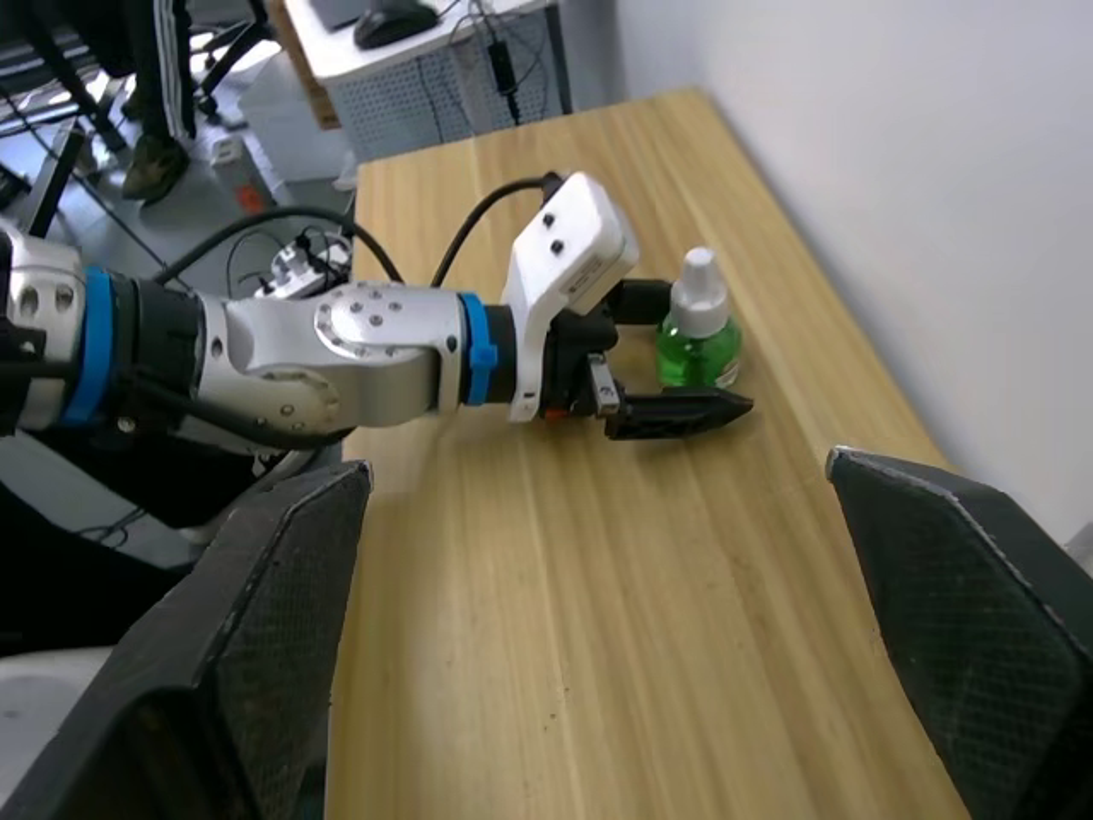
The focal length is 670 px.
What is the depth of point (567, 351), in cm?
30.4
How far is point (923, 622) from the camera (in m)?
0.08
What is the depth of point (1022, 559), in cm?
6.7
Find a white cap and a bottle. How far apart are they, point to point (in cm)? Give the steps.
White cap: at (701, 294), depth ~ 30.8 cm
Bottle: at (701, 337), depth ~ 32.3 cm
Gap in the image plane ~ 1.8 cm
Depth gap = 32.3 - 30.8 = 1.5 cm
Total distance = sqrt(gap in the image plane**2 + depth gap**2) = sqrt(1.8**2 + 1.5**2) = 2.3 cm
